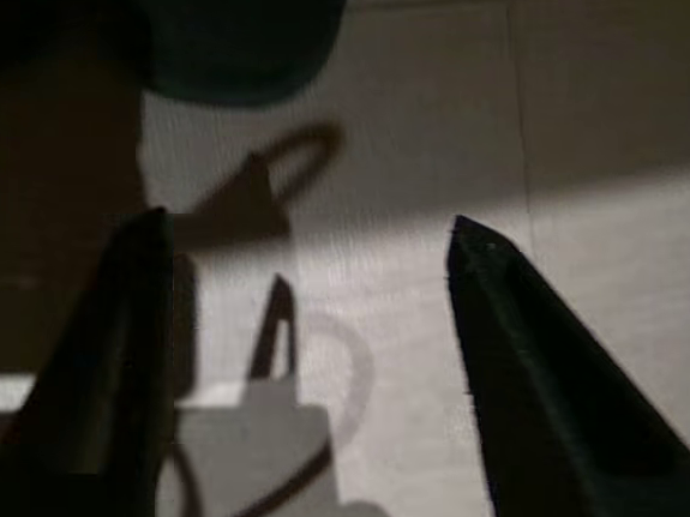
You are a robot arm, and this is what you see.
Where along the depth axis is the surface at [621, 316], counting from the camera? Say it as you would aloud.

thirty-three centimetres

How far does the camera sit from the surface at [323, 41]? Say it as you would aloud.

twenty-five centimetres

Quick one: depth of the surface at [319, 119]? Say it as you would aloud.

twenty-six centimetres

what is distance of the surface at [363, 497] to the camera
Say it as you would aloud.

twenty-eight centimetres

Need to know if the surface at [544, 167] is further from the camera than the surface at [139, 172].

yes

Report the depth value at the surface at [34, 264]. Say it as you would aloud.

twenty-two centimetres

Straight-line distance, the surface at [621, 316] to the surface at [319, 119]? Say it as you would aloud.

fifteen centimetres

